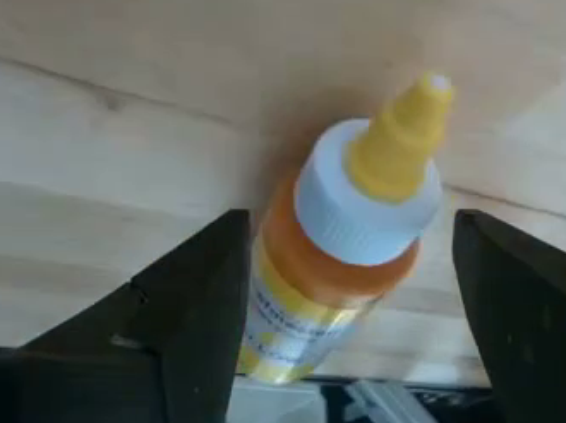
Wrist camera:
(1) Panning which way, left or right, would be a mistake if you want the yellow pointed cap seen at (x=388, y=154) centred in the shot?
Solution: left
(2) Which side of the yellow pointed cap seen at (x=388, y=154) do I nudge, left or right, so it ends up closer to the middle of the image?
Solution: right
